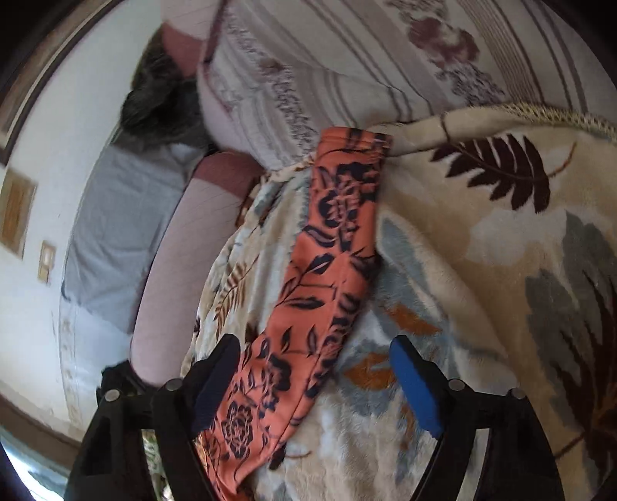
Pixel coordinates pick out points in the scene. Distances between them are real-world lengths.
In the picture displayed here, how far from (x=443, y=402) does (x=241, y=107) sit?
52.2 centimetres

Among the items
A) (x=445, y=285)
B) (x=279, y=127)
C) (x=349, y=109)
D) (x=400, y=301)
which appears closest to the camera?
(x=445, y=285)

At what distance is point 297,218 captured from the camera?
1.119 ft

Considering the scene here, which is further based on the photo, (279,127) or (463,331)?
(279,127)

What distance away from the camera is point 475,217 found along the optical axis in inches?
5.06

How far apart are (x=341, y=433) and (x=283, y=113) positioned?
1.362 feet

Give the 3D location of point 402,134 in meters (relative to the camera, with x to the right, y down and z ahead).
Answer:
(0.083, -0.128, 0.182)

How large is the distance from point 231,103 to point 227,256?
35.5 centimetres

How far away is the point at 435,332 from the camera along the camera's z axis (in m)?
0.129

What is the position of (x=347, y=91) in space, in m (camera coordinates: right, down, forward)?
(0.040, -0.211, 0.218)

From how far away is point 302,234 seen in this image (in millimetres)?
225

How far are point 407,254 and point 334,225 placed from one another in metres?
0.070

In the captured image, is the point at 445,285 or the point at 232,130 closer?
the point at 445,285

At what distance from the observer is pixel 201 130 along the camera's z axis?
1.931ft

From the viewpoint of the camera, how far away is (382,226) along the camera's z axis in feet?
0.518

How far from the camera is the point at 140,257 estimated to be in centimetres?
56.7

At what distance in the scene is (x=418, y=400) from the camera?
75 millimetres

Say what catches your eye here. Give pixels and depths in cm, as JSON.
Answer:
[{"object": "grey pillow", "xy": [116, 216], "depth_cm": 51.9}, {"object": "striped floral pillow", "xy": [347, 69], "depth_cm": 19.1}, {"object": "blanket", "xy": [482, 270], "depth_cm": 11.7}]
